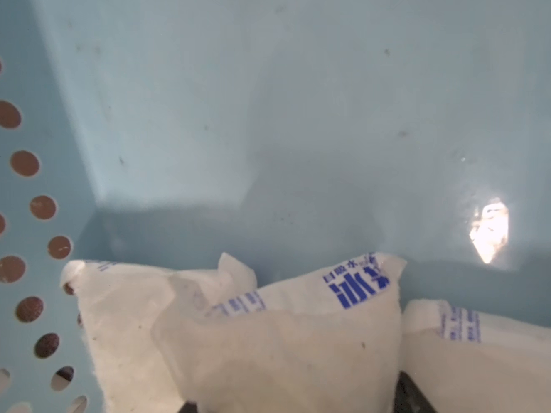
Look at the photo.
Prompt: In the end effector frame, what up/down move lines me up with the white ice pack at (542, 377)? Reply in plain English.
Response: Should be 12 millimetres up.

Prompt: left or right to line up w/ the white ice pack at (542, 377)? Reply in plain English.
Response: From what I can see, right.

